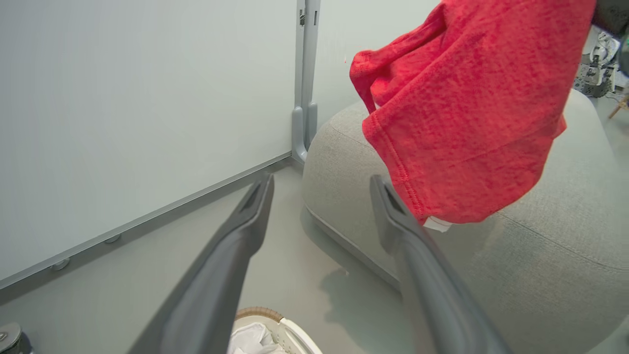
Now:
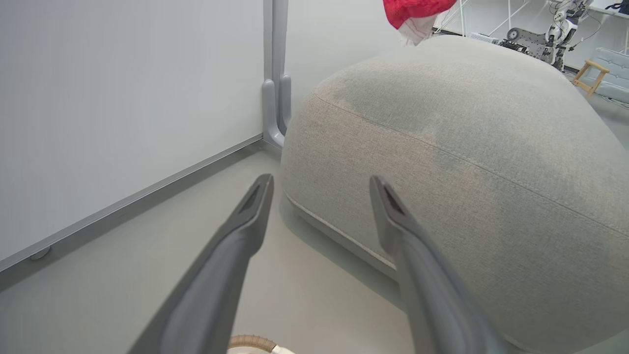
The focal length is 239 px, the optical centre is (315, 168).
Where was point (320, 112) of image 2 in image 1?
[332, 139]
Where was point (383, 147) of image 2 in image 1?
[379, 170]
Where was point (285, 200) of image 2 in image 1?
[305, 210]
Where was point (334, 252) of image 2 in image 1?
[345, 259]
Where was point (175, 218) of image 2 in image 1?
[215, 219]
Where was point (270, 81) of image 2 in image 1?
[299, 108]
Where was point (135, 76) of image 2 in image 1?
[194, 107]
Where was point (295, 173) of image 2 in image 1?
[312, 187]
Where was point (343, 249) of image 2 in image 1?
[353, 257]
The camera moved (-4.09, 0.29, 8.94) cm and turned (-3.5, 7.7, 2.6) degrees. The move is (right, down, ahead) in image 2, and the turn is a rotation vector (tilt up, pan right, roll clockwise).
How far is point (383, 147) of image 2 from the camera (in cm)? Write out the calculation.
Match in image 1: (379, 170)
Lens distortion: small
Without the rotation = (379, 170) rotated by (3.5, -7.7, -2.6) degrees = (345, 153)
Shift in x = 345 − 383 = -38 px
Pixels from centre = 345 − 315 = 30 px
Depth = (focal length × move right − pixels from centre × move ahead) ÷ shift = (239 × (-4.09) − 30 × 8.94) ÷ (-38) = (-977.51 − 268.2) ÷ (-38) = -1245.71 ÷ (-38) = 32.8 cm
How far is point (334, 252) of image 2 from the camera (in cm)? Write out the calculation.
Match in image 1: (345, 259)
Lens distortion: small
Without the rotation = (345, 259) rotated by (3.5, -7.7, -2.6) degrees = (316, 241)
Shift in x = 316 − 334 = -18 px
Pixels from centre = 316 − 315 = 1 px
Depth = (focal length × move right − pixels from centre × move ahead) ÷ shift = (239 × (-4.09) − 1 × 8.94) ÷ (-18) = (-977.51 − 8.94) ÷ (-18) = -986.45 ÷ (-18) = 54.8 cm
